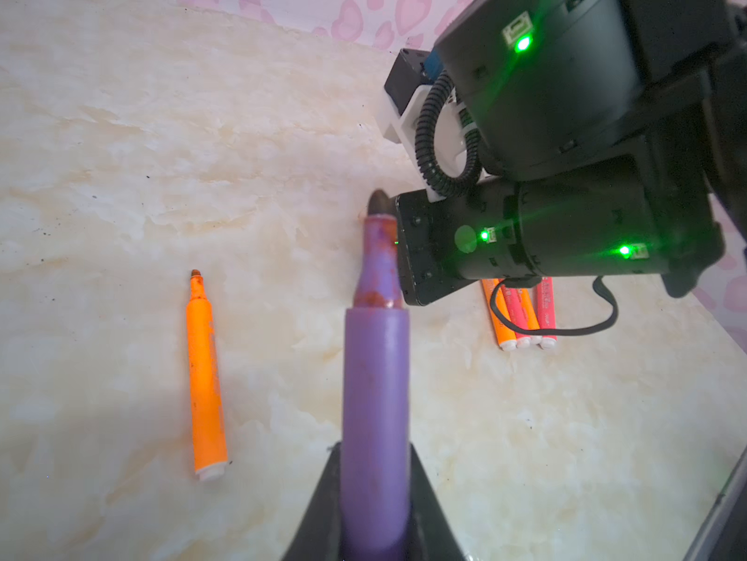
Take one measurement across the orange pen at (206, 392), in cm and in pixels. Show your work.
True size ≈ 11.9 cm
Edges: (199, 271), (212, 477)
Apparent size = √((212 - 199)² + (477 - 271)²) = 206 px
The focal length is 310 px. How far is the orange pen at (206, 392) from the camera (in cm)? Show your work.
Depth = focal length × true size / apparent size = 310 × 11.9 / 206 = 17.9 cm
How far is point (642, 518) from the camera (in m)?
0.254
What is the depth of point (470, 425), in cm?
24.1
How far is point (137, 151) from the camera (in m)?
0.262
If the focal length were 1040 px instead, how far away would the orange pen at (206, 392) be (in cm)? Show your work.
Depth = focal length × true size / apparent size = 1040 × 11.9 / 206 = 60.1 cm
